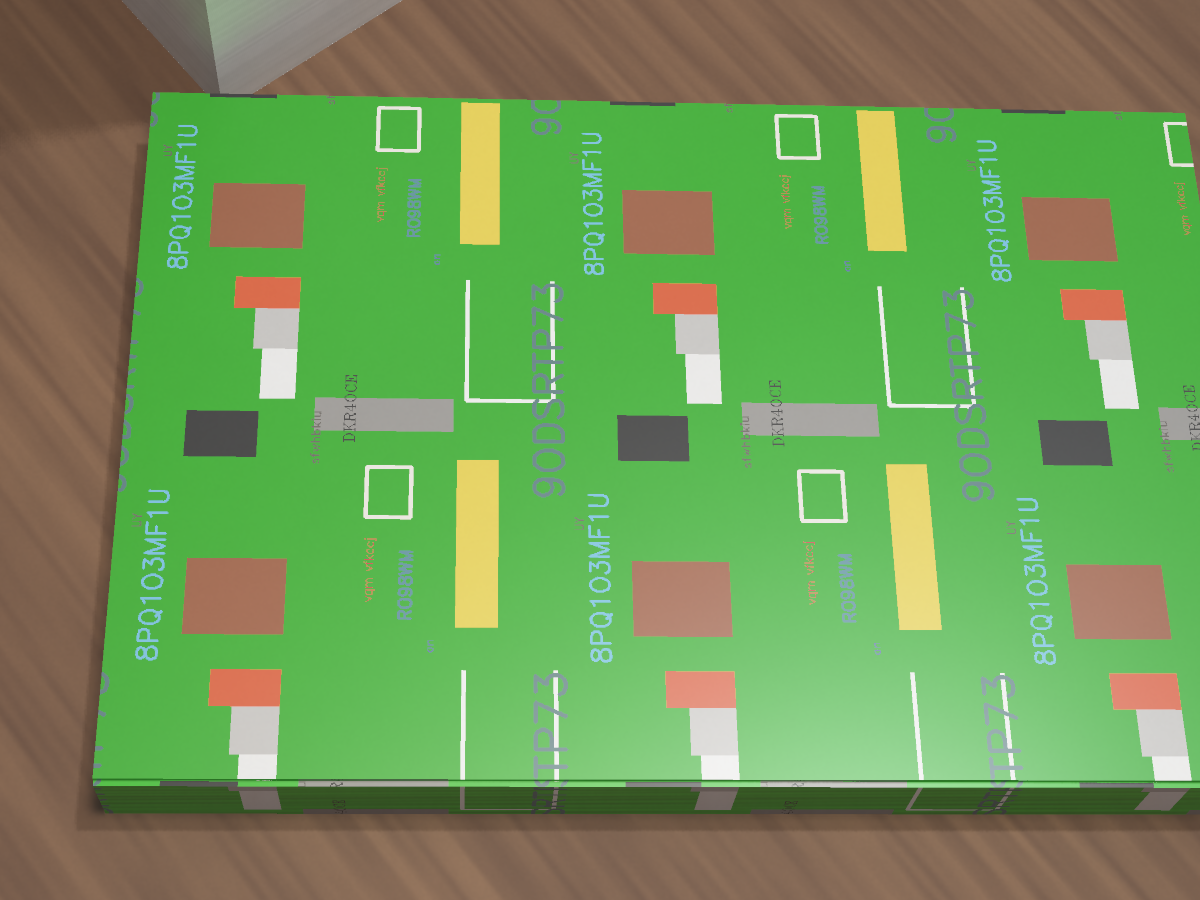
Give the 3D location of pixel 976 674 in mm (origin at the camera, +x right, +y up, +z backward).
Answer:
(67, -40, -396)

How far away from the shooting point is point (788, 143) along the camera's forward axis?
0.45 meters

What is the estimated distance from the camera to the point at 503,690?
0.39 metres

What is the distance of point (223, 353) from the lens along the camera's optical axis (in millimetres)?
416

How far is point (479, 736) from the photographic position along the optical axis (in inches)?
15.17

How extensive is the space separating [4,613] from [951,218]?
19.7 centimetres

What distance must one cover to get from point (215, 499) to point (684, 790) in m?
0.10

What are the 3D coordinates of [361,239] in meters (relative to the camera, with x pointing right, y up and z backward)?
(-0.046, 0.041, -0.429)

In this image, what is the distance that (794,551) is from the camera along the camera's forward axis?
0.41 m

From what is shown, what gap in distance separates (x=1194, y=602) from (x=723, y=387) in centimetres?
9.5

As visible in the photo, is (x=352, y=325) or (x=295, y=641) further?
(x=352, y=325)

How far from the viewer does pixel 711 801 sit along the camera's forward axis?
0.39m

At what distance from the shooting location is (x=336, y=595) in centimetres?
39.6

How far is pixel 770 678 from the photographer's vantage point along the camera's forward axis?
0.39 meters

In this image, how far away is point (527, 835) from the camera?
39.5 cm

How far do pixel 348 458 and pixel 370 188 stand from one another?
59mm

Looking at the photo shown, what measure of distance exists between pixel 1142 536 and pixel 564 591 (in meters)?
0.11

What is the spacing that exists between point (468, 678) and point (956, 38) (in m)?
0.19

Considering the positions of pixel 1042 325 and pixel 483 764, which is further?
pixel 1042 325

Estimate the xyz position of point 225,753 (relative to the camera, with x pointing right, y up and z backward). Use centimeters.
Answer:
(-6.4, -5.2, -38.1)
